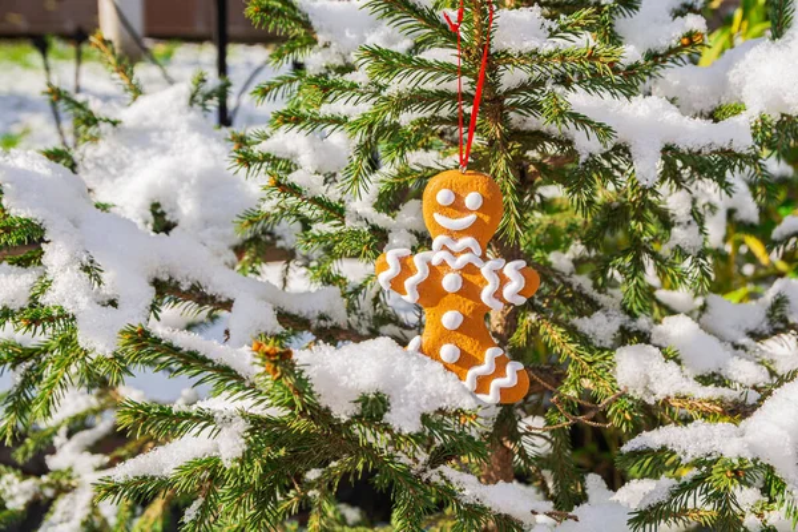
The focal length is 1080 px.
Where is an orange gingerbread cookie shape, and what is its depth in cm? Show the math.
Location: (462, 285)
Endpoints: (443, 173), (483, 399)
Span in pixels = sqrt((483 - 443)^2 + (399 - 173)^2) = 230 px
Actual span: about 9.5 cm
Distance = focal length * actual span / span in pixels = 1080 * 9.5 / 230 = 44.6 cm
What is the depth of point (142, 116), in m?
0.63
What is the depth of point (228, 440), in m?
0.41
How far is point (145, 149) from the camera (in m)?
0.62
